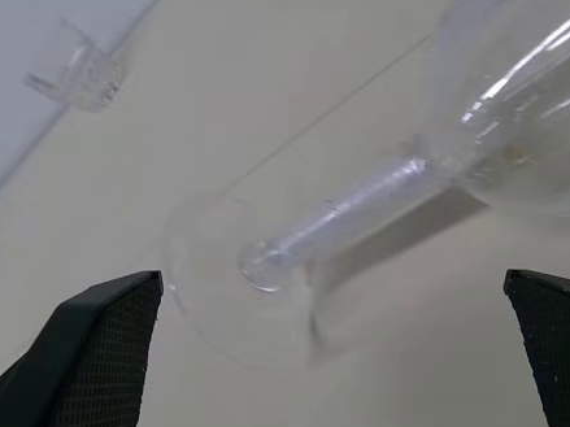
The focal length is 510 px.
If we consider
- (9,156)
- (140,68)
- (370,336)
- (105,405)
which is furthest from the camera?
(9,156)

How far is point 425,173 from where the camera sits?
7.47 inches

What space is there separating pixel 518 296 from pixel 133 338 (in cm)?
7.3

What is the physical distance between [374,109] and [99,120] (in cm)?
41.3

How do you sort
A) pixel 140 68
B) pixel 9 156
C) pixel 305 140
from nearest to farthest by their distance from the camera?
pixel 305 140, pixel 140 68, pixel 9 156

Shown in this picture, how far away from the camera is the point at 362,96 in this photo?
24.8 cm

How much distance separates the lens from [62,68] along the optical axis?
541 millimetres

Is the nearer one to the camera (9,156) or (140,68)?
(140,68)

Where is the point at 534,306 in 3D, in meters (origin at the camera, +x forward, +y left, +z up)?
(0.093, -0.046, -0.017)

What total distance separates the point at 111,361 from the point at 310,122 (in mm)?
212

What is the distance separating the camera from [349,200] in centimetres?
20.9

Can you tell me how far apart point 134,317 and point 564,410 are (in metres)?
0.073

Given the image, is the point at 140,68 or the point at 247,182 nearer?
the point at 247,182

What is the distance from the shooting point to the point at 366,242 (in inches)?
8.07

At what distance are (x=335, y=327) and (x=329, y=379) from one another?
20mm

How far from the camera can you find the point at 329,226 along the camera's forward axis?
0.214 meters

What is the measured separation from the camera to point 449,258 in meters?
0.173

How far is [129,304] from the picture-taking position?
3.29 inches

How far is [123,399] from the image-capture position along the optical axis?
0.256ft

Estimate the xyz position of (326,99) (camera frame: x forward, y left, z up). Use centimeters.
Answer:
(27.1, -2.2, 5.9)

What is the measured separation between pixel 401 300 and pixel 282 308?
0.201ft

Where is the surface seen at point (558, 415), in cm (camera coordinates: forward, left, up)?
(8.4, -4.6, -3.4)

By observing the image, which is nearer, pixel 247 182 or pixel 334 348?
pixel 334 348
